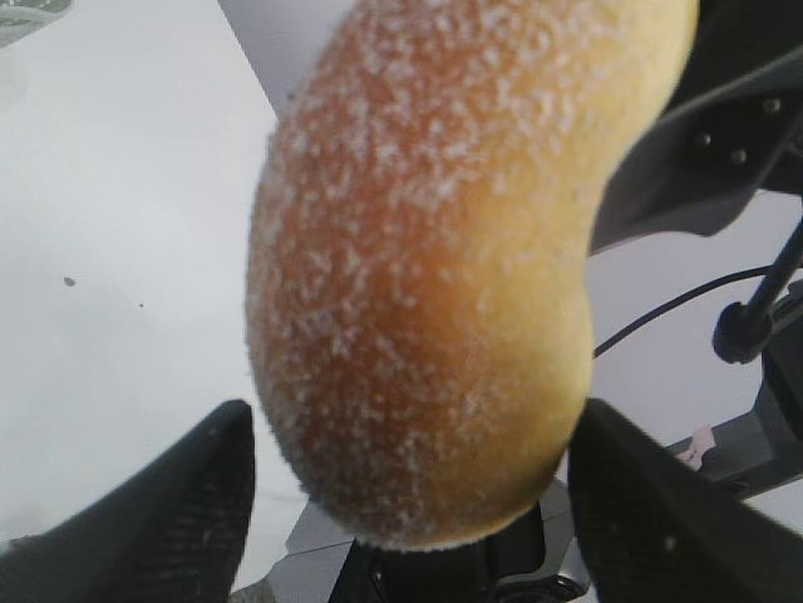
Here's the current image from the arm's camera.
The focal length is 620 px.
Input: To line the tool tip up with the bread, do you move up or down in the image?
Output: up
Input: How far back from the lens is the bread? [cm] Round it. Number only.
Output: 8
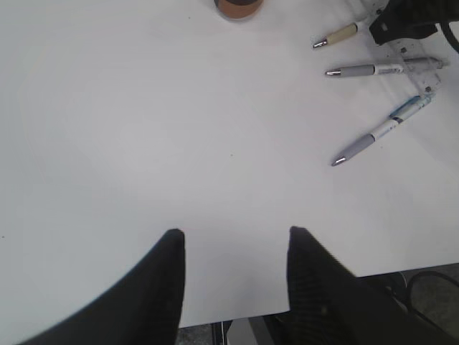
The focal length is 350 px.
Input: How far back from the lens is the light blue pen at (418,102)? [cm] Round it. Number only.
Output: 40
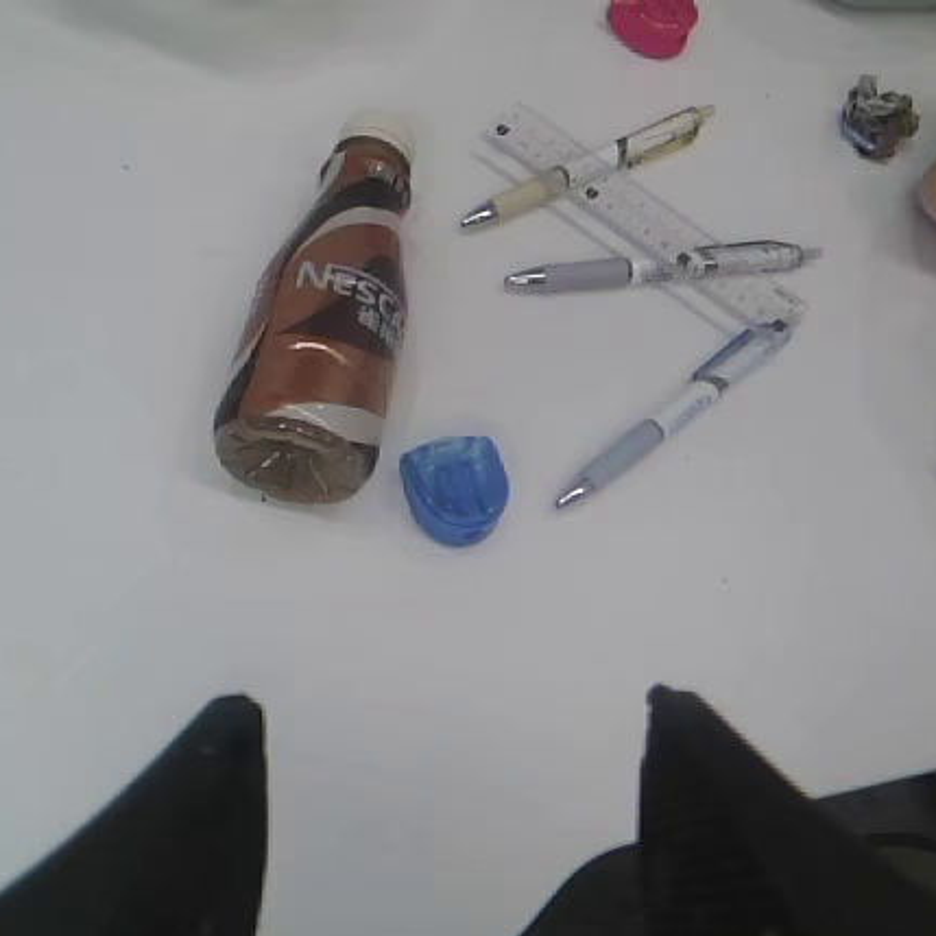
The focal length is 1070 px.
Input: How far back from the lens is the brown Nescafe coffee bottle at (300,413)? [cm] Round it. Number only.
Output: 35
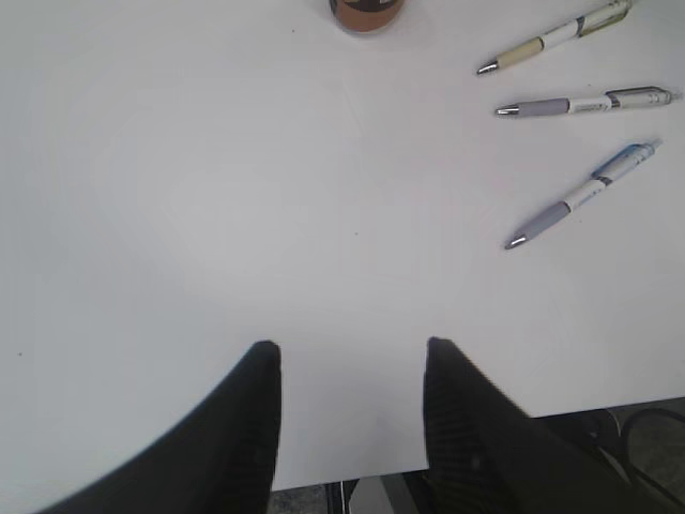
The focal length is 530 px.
Input: How far back from the lens is the light blue pen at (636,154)? [cm] Round it. Number only.
Output: 40
